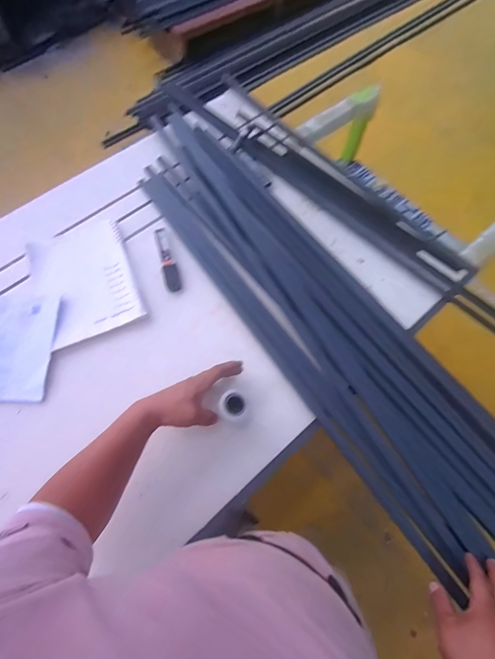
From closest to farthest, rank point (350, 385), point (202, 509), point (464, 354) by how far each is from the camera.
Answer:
1. point (202, 509)
2. point (350, 385)
3. point (464, 354)

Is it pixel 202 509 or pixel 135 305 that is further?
pixel 135 305

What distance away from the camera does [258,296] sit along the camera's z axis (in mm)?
670

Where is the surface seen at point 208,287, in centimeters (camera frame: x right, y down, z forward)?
(-8.0, -8.8, 68.3)

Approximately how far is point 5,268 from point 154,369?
39.4cm

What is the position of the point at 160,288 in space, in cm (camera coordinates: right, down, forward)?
(-17.8, -8.3, 67.2)

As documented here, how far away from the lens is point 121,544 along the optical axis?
492 millimetres

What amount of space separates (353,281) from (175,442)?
1.541 ft

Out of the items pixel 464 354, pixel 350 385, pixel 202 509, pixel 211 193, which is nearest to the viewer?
pixel 202 509

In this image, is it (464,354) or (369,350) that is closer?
(369,350)

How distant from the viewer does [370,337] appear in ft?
2.041

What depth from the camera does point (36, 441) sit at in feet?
1.822

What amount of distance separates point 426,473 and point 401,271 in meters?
0.397

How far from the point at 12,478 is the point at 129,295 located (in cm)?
37.1

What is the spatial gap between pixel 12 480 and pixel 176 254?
0.505 meters

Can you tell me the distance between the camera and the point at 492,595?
1.345ft

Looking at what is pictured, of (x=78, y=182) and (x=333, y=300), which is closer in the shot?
(x=333, y=300)

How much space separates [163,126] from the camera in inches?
33.77

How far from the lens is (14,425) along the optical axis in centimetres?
55.7

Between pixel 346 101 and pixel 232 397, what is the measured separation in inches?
36.88

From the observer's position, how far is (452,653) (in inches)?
14.53

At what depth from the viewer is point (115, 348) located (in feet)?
2.035

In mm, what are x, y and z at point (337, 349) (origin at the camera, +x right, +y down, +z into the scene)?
(169, 39, 621)
